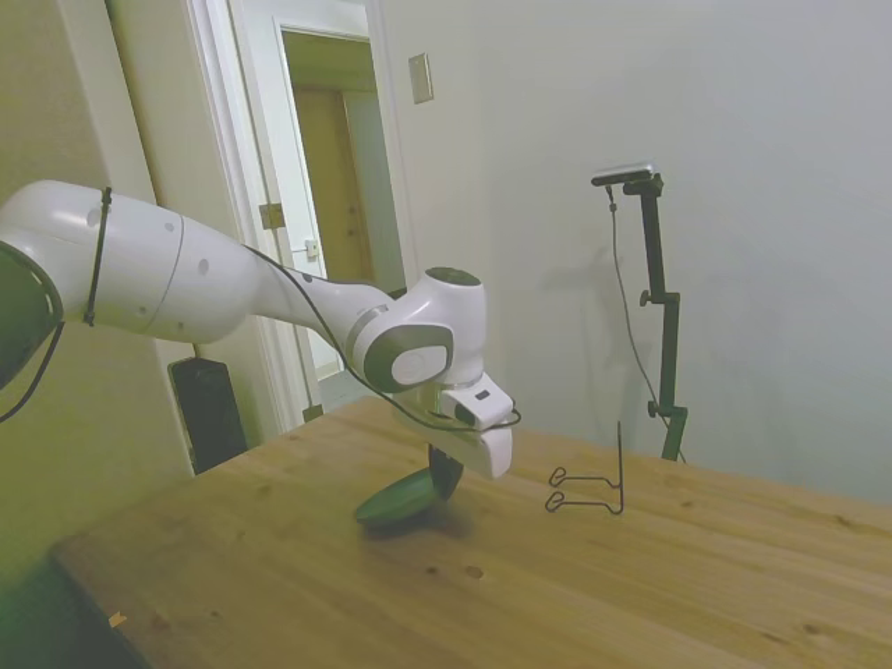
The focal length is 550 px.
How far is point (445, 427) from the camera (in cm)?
72.8
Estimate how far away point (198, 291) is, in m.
0.449
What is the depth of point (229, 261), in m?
0.469
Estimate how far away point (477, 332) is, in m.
0.655
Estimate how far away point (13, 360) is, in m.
0.345
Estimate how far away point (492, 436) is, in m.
0.670
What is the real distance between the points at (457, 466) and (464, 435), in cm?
8.1
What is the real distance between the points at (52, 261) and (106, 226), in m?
0.044
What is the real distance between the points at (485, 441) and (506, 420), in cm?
4.4
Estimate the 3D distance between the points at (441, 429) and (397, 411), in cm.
8.9
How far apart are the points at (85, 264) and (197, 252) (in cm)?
7.8
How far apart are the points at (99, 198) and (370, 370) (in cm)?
29.2
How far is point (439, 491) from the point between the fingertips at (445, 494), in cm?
1.4
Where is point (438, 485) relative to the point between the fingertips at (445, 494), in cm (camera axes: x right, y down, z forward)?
-1.0, -1.6, -1.3
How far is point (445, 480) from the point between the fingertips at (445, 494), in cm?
4.1
